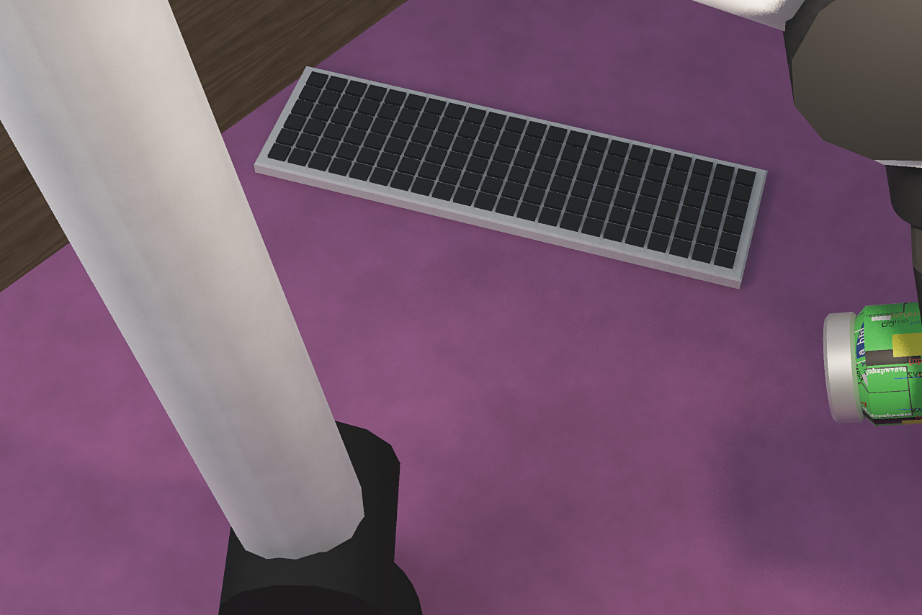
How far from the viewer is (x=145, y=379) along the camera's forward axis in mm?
1128

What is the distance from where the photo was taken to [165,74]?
21.22 inches

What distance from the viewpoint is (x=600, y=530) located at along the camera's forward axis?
105.3 centimetres

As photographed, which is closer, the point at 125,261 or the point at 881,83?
the point at 881,83

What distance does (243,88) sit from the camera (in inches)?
90.54

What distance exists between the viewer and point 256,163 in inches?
49.22

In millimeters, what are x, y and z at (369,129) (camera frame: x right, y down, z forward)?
(-82, -160, 1275)

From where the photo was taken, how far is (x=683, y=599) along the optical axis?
1.02 meters

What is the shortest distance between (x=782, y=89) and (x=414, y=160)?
0.36m

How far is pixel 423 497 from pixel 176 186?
0.54 metres

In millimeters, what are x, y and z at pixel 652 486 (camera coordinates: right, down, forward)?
(145, 136, 1076)

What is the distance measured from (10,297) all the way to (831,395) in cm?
73.5

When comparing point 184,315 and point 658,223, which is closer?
point 184,315

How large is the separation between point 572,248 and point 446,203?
11.5 cm

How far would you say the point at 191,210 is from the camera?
0.58 m

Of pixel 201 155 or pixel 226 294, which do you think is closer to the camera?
pixel 201 155

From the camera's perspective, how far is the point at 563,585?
1026mm

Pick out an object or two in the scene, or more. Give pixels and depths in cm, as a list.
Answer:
- jar (874, 364): 68.2 cm
